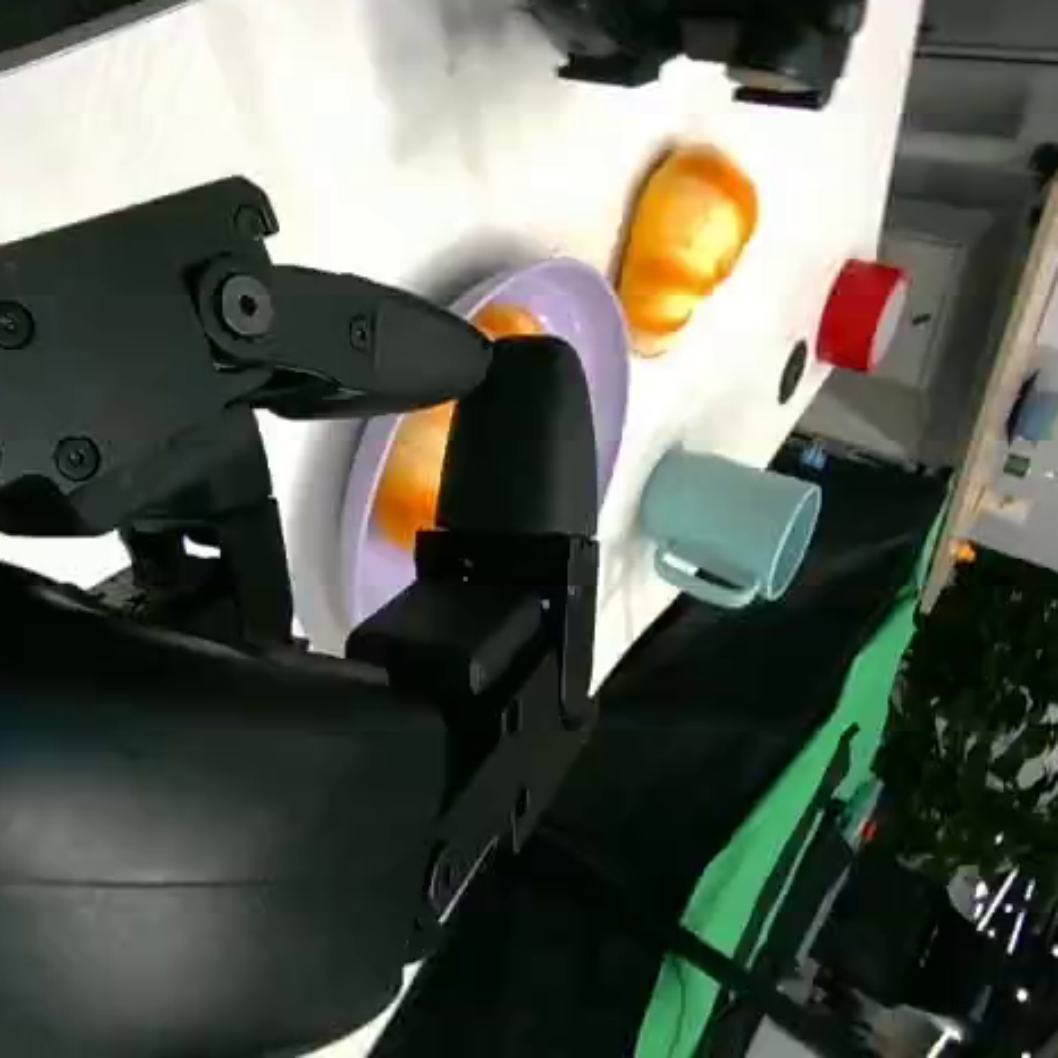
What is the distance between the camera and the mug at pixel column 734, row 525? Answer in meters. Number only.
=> 0.545
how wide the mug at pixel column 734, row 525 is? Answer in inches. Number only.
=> 4.3
